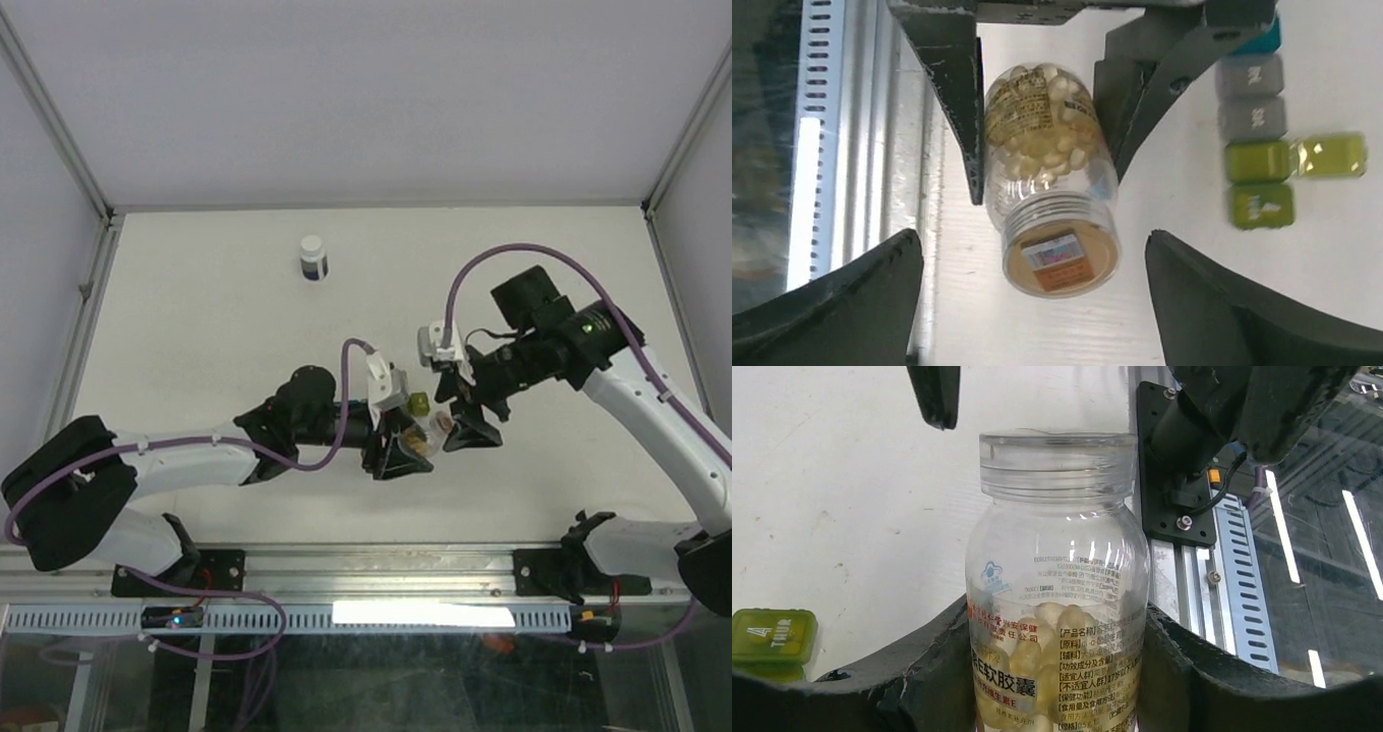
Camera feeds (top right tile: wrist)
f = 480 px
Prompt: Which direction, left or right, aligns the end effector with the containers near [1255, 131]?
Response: right

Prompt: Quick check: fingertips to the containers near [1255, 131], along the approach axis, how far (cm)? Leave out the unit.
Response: 14.4

